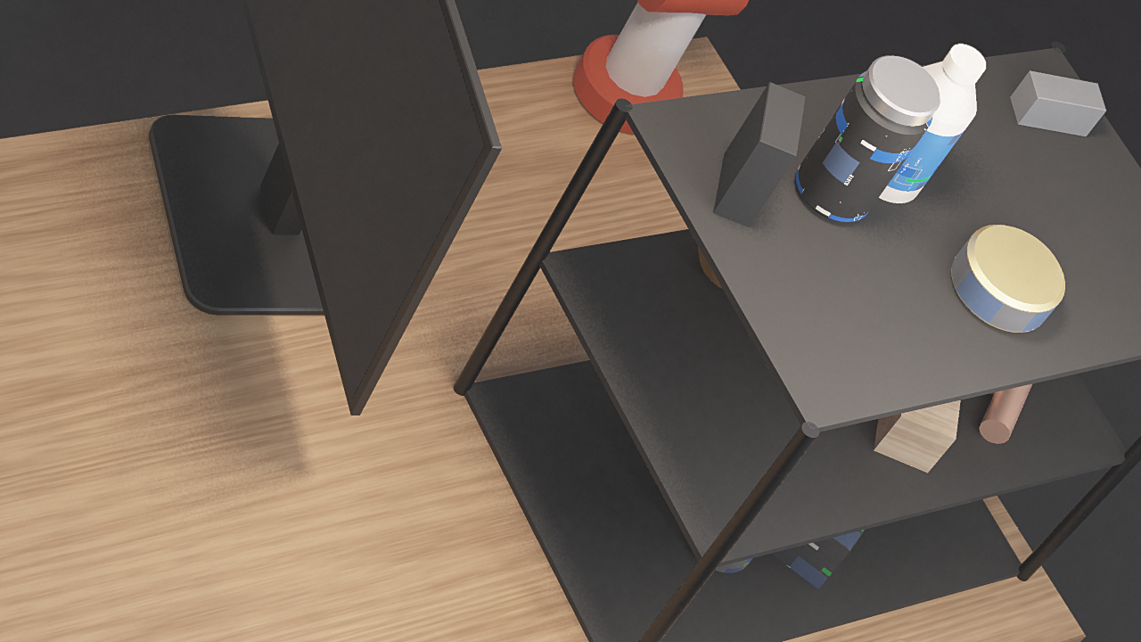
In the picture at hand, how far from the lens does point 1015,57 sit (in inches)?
87.26

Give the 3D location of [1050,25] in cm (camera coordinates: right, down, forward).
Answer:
(75.1, -46.3, 405.3)

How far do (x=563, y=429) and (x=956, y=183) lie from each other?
427mm

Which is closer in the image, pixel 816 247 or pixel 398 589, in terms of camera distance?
pixel 816 247

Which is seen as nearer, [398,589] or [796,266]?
[796,266]

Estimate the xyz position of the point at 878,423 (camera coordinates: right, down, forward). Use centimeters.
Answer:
(25.7, 8.6, 216.0)

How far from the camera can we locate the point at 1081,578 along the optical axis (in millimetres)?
3363

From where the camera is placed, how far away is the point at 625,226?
8.123ft

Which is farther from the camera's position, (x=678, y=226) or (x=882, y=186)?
(x=678, y=226)

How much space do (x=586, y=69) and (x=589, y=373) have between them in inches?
14.06

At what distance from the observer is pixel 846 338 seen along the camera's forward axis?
1.94 meters

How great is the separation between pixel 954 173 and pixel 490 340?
42.0 centimetres

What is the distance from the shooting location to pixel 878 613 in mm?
2297

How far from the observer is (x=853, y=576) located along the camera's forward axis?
2.31 meters

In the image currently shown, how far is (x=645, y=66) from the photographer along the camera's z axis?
250.9 centimetres

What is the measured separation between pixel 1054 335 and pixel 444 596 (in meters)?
0.54

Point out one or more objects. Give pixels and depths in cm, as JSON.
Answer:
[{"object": "can", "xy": [1008, 278], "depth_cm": 198.9}]

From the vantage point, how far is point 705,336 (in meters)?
2.15
